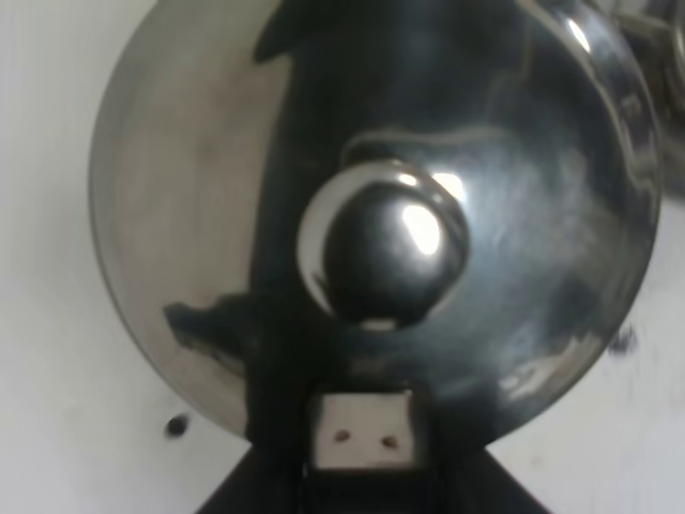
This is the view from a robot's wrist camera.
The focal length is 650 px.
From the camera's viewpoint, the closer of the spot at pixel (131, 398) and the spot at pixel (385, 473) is the spot at pixel (385, 473).
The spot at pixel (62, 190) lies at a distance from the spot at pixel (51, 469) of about 4.0 in.
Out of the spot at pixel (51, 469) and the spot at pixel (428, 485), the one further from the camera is the spot at pixel (51, 469).
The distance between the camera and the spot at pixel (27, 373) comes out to 9.5 in.
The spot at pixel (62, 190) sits 9.5 in from the camera.
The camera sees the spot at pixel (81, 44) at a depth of 9.5 in.
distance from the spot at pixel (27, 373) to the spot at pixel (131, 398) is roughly 1.7 in
